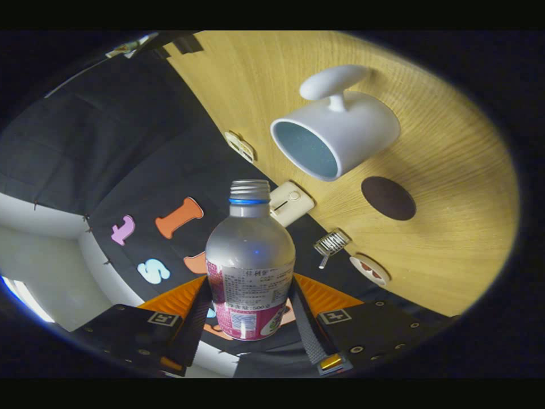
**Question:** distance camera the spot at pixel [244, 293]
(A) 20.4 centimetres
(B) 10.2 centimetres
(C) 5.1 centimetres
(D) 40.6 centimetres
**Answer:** (B)

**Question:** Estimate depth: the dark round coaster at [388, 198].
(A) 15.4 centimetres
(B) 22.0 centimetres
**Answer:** (B)

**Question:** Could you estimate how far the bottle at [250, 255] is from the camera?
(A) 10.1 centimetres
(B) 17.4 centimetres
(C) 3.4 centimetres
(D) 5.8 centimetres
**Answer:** (A)

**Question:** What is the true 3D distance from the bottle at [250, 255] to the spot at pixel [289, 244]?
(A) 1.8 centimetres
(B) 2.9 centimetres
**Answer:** (B)

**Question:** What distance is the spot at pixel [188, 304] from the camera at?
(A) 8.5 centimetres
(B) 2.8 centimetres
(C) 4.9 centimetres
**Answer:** (A)

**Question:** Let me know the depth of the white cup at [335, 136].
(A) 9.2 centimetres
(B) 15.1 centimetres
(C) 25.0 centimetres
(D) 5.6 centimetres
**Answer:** (A)

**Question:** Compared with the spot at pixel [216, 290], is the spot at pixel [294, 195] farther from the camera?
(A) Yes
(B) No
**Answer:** (A)

